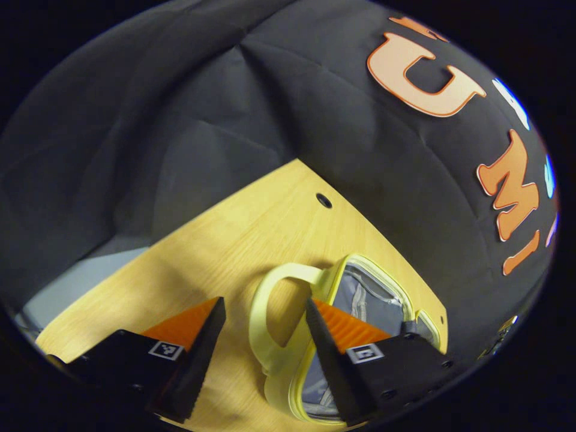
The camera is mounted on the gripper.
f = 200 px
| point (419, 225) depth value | 22.0 in. |
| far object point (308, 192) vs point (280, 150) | Point (280, 150). |
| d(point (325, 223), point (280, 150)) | 13.7 in. |
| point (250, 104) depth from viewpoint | 19.7 in. |
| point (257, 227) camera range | 11.5 in. |
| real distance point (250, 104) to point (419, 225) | 28.4 in. |
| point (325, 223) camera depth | 17.6 in. |
